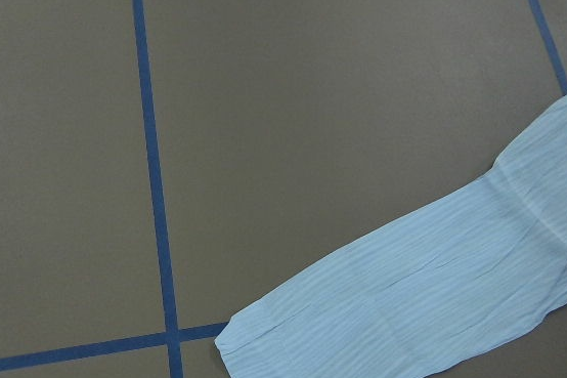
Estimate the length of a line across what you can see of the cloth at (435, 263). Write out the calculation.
Physical size: about 13.1 cm
Endpoints: (404, 216), (493, 348)
Size in the image = sqrt((493 - 404)^2 + (348 - 216)^2) = 159 px
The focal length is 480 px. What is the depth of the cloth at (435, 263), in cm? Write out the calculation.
Distance = focal length * physical size / size in the image = 480 * 13.1 / 159 = 39.5 cm
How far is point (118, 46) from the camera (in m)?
0.456
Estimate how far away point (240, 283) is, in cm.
40.1
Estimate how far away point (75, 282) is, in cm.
39.5
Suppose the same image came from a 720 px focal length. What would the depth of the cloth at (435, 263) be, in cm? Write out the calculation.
Distance = focal length * physical size / size in the image = 720 * 13.1 / 159 = 59.3 cm
